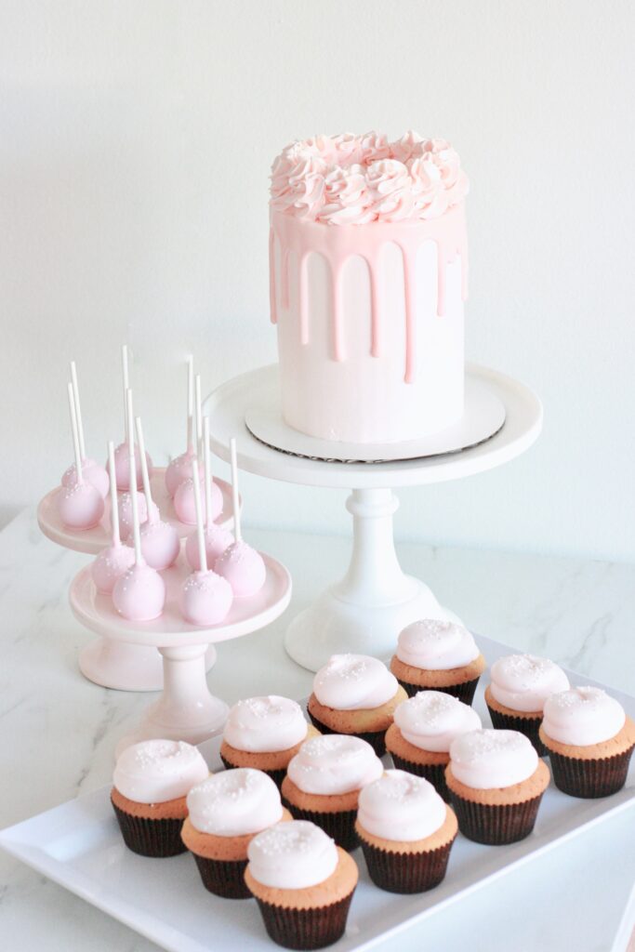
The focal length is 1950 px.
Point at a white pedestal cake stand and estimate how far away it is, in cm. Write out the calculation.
Location: (372, 513)
Endpoints: (292, 656), (469, 364)
Span in pixels = √((469 - 292)² + (656 - 364)²) = 341 px
Real span ≈ 27.4 cm
Distance from the camera = focal length × real span / span in pixels = 1950 × 27.4 / 341 = 156.7 cm
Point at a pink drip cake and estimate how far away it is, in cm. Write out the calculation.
Location: (369, 286)
Endpoints: (366, 135), (372, 441)
Span in pixels = √((372 - 366)² + (441 - 135)²) = 306 px
Real span ≈ 22.3 cm
Distance from the camera = focal length × real span / span in pixels = 1950 × 22.3 / 306 = 142.1 cm
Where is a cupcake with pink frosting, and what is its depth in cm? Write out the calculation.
Location: (230, 826)
Endpoints: (208, 890), (247, 767)
Span in pixels = √((247 - 208)² + (890 - 767)²) = 129 px
Real span ≈ 8.3 cm
Distance from the camera = focal length × real span / span in pixels = 1950 × 8.3 / 129 = 125.5 cm
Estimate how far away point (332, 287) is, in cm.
140.4
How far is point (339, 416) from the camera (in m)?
1.454
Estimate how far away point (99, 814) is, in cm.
133.5
